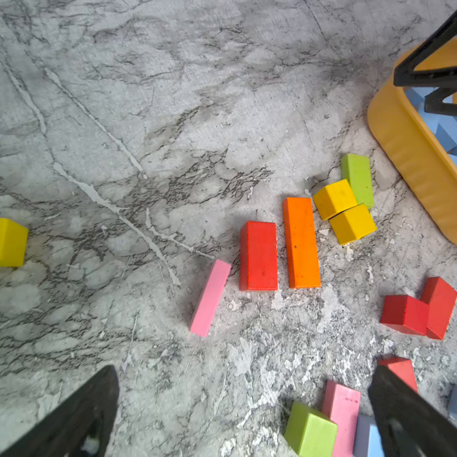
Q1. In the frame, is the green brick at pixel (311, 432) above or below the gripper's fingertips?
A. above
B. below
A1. B

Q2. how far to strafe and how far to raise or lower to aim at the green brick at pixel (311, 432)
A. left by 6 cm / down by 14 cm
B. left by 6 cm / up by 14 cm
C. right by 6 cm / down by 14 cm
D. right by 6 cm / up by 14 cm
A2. C

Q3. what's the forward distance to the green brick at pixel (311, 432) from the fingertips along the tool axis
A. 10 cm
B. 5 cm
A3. B

